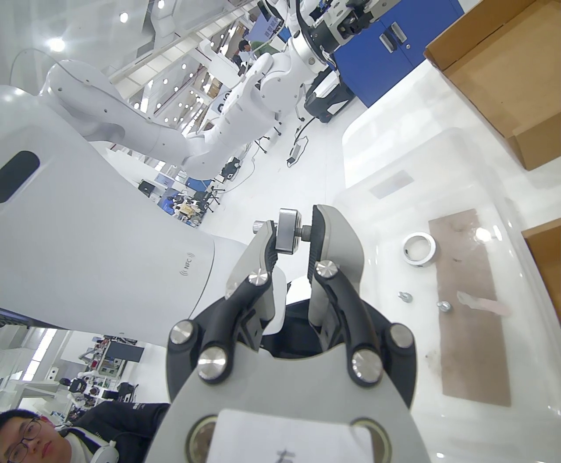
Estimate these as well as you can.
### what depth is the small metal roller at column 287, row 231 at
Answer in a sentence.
The camera is separated from the small metal roller at column 287, row 231 by 4.7 in.

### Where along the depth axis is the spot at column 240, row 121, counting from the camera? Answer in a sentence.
From the lens, the spot at column 240, row 121 is about 18.8 in away.

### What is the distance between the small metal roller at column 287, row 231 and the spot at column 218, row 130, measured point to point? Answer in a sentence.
Measured in 3D, the distance from the small metal roller at column 287, row 231 to the spot at column 218, row 130 is 19.4 in.

